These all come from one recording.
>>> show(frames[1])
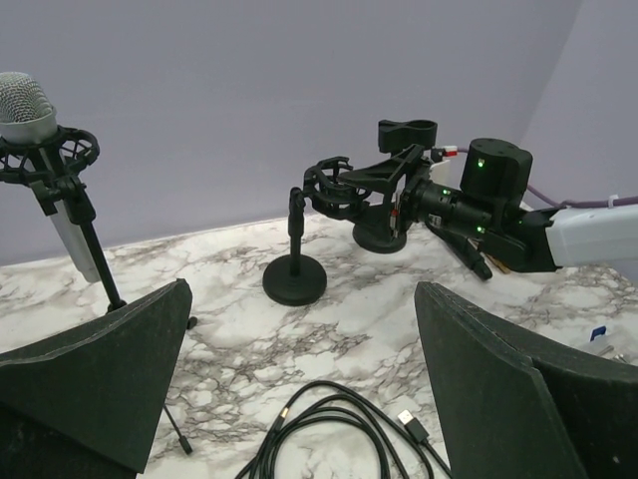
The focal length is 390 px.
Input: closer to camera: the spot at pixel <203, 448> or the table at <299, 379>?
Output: spot at pixel <203, 448>
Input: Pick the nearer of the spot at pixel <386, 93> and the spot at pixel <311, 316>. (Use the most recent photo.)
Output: spot at pixel <311, 316>
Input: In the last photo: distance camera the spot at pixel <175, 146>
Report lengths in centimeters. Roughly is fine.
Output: 66
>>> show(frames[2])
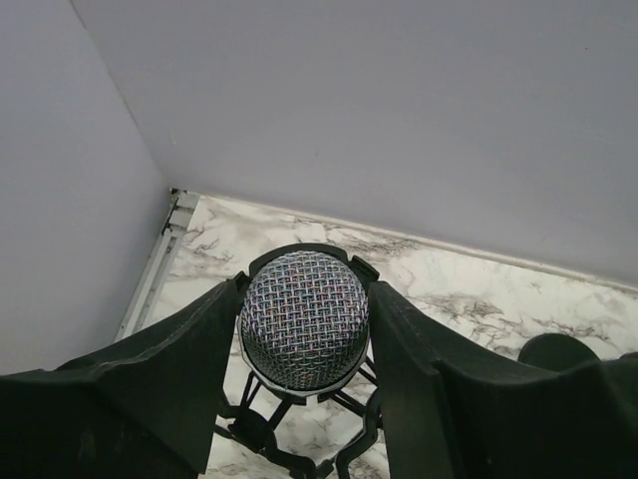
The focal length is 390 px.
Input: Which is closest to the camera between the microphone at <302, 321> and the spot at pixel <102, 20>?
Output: microphone at <302, 321>
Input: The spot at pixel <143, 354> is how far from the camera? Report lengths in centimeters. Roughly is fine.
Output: 8
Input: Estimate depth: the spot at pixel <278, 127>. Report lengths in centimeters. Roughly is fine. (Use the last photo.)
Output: 42
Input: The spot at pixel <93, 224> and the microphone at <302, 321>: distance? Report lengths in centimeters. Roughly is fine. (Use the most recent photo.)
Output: 37
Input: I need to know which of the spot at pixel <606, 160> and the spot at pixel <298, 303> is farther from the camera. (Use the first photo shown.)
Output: spot at pixel <606, 160>
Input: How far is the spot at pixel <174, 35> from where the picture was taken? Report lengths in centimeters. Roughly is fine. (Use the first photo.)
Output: 56
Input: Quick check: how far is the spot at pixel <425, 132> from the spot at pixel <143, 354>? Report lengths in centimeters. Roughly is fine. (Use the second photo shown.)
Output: 36
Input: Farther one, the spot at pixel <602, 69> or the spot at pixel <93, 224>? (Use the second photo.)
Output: spot at pixel <93, 224>
